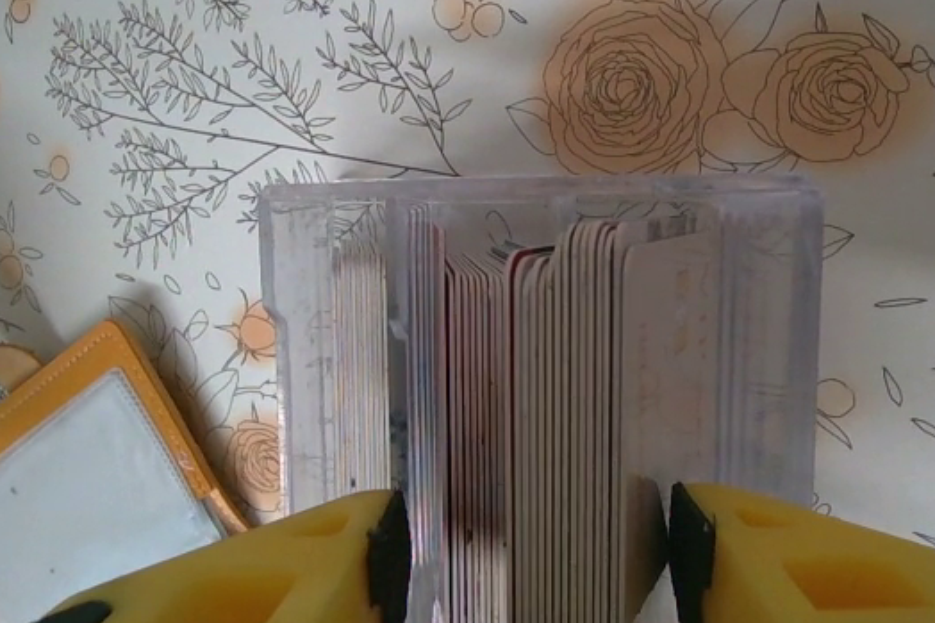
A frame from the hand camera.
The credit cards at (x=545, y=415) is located 1.5 centimetres from the end effector's fingertips.
